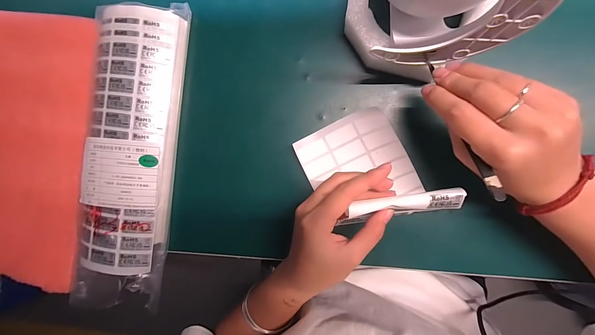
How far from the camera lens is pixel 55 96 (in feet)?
1.06

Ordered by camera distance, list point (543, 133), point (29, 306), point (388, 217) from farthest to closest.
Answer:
point (29, 306)
point (388, 217)
point (543, 133)

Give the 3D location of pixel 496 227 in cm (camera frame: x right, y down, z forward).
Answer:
(20.3, 6.2, 27.1)

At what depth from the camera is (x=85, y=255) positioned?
0.30 m

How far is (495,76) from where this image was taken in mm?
195

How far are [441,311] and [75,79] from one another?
1.871ft

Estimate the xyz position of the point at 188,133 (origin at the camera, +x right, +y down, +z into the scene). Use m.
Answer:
(-0.131, -0.041, 0.320)

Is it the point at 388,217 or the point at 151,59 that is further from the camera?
the point at 151,59

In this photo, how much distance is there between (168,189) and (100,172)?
0.234 feet

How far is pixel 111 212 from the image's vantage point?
0.29 m

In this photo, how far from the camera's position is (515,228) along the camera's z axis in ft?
0.87

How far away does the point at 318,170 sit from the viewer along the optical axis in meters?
0.29

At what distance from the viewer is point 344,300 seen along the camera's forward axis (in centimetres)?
33.8

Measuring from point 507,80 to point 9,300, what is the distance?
1.46 meters

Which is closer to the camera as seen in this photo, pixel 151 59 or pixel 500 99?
pixel 500 99

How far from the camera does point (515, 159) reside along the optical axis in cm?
17.7

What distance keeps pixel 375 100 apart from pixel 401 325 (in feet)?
0.76

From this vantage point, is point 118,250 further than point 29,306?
No

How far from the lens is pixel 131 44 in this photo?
28.8 cm

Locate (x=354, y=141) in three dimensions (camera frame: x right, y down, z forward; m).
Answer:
(0.061, -0.028, 0.285)

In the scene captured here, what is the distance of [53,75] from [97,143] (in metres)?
0.12

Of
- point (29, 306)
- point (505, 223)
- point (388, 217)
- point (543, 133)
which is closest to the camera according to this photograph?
point (543, 133)

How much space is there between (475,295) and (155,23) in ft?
1.92
